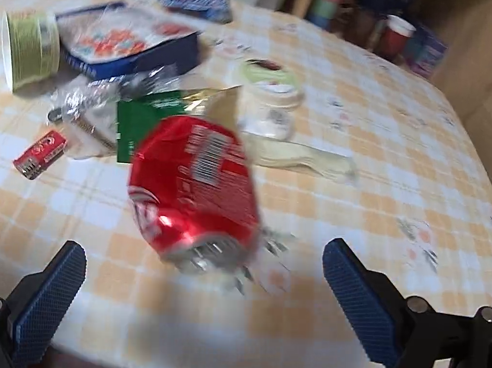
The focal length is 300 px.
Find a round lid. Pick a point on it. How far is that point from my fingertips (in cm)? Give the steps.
Where the fingertips would meet: at (208, 243), depth ≈ 12.9 cm
Round lid: at (268, 81), depth ≈ 33.0 cm
Ahead = object depth − fingertip depth = 33.0 − 12.9 = 20.1 cm
Right of the fingertips ≈ 7.0 cm
Down from the fingertips ≈ -12.8 cm
Distance = √(ahead² + right² + down²) = √(20.1² + 7.0² + (-12.8)²) = 24.8 cm
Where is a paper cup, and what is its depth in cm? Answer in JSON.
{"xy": [29, 35], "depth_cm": 22.9}
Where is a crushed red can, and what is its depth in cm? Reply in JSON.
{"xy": [190, 188], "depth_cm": 19.2}
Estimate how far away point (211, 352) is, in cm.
16.5
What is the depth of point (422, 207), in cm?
28.0
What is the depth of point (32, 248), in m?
0.181
